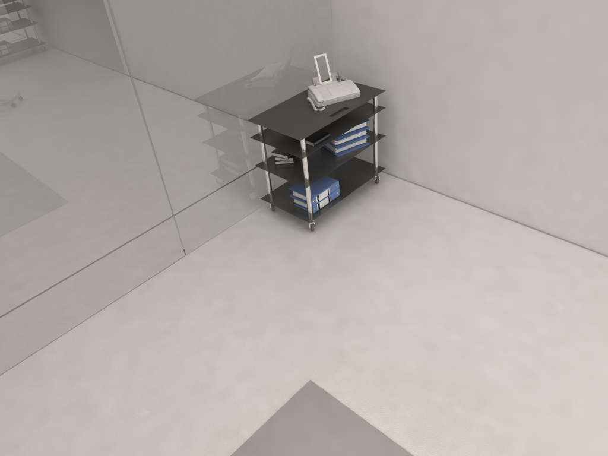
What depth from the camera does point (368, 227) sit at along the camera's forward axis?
4207mm

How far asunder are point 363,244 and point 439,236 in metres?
0.58

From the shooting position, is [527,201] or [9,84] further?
[527,201]

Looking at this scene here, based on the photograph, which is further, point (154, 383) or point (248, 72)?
point (248, 72)

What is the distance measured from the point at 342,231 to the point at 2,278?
236 centimetres

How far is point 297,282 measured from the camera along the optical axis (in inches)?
149

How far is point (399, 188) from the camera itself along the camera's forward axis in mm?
4600

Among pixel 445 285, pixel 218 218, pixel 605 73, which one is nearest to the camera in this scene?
pixel 605 73

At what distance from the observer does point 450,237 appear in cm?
402

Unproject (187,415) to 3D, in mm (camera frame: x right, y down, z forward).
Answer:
(-663, 1068, 2993)

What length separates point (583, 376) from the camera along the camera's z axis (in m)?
2.96

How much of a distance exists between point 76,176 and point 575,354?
10.4ft

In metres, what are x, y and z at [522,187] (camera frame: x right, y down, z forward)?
(1.62, -0.30, 3.91)

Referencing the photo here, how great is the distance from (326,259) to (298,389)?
1146 millimetres

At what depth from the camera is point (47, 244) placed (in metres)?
3.25

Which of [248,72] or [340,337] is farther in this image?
[248,72]

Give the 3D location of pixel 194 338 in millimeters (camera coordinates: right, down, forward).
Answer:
(-717, 725, 3446)

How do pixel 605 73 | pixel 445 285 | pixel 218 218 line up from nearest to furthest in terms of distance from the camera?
pixel 605 73, pixel 445 285, pixel 218 218

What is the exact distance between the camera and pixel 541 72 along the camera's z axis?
11.1 feet

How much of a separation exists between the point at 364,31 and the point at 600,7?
1741 millimetres

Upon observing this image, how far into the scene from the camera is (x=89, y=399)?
314cm

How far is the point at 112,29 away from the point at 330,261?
82.9 inches

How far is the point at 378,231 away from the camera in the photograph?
13.6ft
